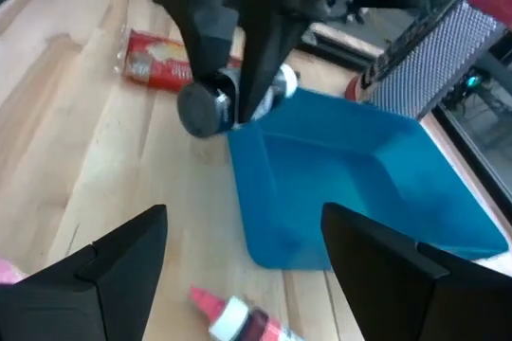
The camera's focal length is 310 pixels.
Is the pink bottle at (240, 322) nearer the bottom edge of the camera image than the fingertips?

yes

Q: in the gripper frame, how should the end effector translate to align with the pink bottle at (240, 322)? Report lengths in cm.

0 cm left, then 10 cm down

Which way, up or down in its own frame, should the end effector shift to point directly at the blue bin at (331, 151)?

down

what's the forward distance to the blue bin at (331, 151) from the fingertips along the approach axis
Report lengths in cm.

29 cm

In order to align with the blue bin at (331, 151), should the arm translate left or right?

right

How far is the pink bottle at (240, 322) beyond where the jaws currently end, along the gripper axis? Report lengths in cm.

5 cm

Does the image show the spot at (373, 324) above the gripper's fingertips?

no

